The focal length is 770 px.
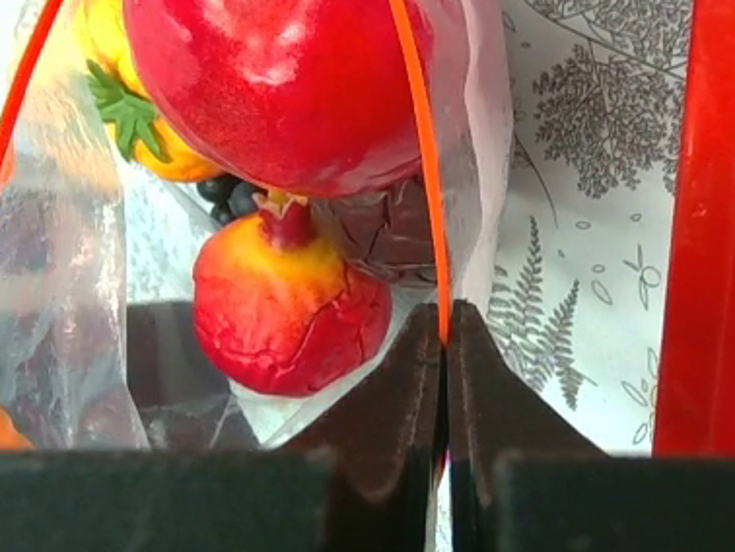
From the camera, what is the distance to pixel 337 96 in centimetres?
15.1

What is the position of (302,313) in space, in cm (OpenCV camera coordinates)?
(-1.9, 1.1, 22.9)

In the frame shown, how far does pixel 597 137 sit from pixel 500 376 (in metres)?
0.157

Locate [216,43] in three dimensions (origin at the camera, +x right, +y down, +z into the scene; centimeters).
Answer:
(-2.9, -4.5, 14.9)

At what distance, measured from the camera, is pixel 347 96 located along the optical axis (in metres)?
0.151

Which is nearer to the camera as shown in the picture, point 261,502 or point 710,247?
point 261,502

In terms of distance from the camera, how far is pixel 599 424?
26.6 cm

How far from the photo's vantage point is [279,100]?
15.0cm

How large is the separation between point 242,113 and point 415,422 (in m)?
0.086

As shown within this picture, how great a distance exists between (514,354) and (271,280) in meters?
0.110

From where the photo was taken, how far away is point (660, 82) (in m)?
0.217

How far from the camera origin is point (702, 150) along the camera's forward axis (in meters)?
0.132

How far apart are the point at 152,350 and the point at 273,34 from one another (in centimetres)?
20.3

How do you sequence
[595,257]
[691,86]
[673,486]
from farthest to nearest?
[595,257] > [691,86] > [673,486]

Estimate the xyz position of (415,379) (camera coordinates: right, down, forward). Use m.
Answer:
(0.007, 0.014, 0.104)

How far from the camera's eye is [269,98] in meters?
0.150

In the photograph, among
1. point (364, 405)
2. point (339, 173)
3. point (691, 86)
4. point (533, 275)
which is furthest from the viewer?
point (533, 275)

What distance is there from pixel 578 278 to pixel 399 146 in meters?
0.117

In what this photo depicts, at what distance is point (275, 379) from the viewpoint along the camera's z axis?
23.2 cm

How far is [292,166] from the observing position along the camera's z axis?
0.162 metres

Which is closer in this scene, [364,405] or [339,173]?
[364,405]

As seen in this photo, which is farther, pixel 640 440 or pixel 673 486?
pixel 640 440

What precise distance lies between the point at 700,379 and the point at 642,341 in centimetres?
10.3
